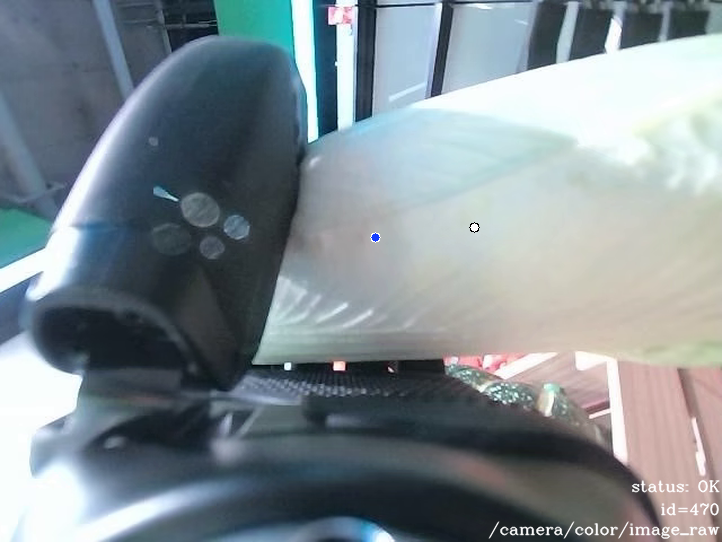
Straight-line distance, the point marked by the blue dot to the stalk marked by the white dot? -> 2.2 centimetres
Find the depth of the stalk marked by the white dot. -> 7.6 centimetres
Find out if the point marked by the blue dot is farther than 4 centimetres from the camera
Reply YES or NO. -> YES
